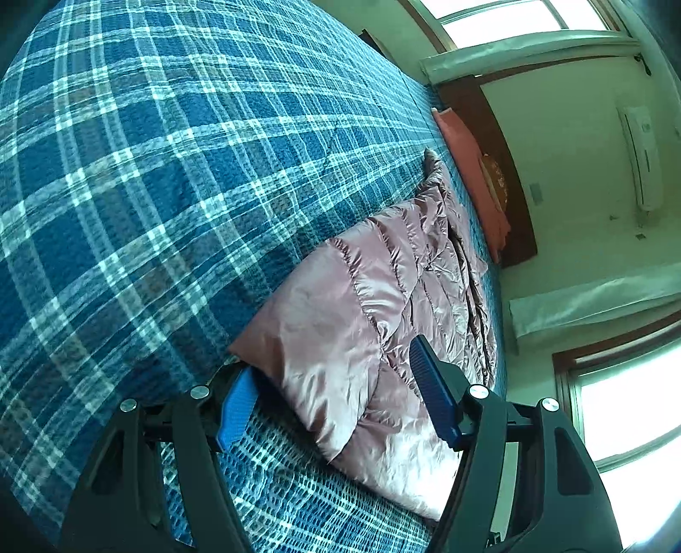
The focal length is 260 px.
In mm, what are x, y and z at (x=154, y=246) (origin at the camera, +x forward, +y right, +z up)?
(83, -71, 12)

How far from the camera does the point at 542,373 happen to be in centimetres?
96.3

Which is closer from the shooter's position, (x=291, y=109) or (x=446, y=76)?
(x=291, y=109)

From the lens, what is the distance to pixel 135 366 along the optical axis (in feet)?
0.22

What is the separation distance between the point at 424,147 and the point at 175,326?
0.60 m

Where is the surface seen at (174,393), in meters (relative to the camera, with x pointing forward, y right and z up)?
(0.078, -0.062, -0.043)

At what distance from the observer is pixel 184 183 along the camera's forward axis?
9.6 centimetres

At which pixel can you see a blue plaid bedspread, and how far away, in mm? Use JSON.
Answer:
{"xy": [170, 170], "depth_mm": 91}

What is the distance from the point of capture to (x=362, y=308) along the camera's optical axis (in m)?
0.15

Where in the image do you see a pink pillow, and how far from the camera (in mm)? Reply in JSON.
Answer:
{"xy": [473, 179], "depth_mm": 1298}

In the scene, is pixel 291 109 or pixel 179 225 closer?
pixel 179 225

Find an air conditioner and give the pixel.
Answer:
[643,158]

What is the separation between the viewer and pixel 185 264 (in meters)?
0.09

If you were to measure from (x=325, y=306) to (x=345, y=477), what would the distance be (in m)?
0.11

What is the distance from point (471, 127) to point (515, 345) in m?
1.50

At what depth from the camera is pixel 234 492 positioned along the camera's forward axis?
0.258 ft

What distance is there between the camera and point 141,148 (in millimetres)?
79

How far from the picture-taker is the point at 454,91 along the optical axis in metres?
1.41

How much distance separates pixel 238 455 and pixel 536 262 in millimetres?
2336
